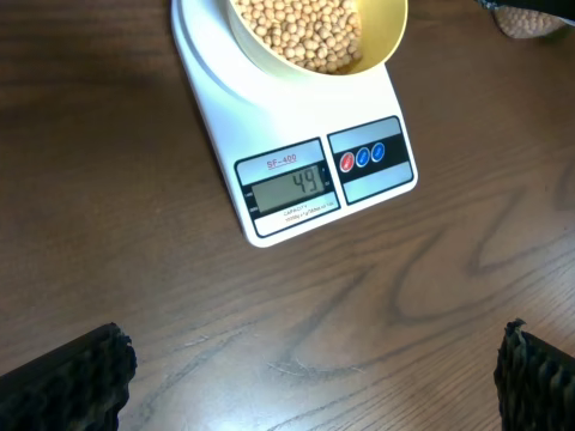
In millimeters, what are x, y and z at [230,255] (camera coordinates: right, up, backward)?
(-40, -28, -280)

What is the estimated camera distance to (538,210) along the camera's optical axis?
1.251 ft

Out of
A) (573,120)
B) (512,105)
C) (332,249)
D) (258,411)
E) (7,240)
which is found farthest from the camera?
(573,120)

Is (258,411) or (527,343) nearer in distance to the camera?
(527,343)

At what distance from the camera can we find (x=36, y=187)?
249mm

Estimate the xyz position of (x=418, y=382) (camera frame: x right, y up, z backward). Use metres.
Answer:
(0.110, -0.140, -0.316)

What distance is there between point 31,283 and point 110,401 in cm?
18.5

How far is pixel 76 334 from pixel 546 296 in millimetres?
412

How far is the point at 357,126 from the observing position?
29.9 centimetres

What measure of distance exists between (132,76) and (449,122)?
0.894 feet

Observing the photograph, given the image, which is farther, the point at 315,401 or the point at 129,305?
the point at 315,401

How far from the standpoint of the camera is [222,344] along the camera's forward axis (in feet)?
0.89

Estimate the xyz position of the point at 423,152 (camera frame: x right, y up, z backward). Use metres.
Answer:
(0.123, 0.057, -0.344)

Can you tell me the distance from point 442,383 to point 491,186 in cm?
19.0

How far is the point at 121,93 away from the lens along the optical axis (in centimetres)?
27.0

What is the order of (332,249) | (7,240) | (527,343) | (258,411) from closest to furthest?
1. (527,343)
2. (7,240)
3. (258,411)
4. (332,249)

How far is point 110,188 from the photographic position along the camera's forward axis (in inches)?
10.29

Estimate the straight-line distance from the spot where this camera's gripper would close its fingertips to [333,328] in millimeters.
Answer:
212

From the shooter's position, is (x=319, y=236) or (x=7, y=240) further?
(x=319, y=236)

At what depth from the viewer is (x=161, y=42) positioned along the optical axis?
0.925 ft

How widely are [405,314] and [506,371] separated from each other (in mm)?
236

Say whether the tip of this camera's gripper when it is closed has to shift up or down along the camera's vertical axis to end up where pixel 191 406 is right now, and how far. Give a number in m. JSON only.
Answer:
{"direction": "down", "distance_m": 0.093}

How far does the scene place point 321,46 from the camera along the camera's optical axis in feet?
0.84

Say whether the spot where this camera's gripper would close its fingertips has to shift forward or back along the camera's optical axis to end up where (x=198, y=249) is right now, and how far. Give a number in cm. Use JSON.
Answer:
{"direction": "forward", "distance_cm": 17.9}

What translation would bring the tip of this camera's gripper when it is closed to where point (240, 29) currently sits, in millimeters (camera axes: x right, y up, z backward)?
(-32, 136, -120)

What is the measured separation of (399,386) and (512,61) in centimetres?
34.8

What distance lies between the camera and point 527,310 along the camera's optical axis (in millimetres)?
362
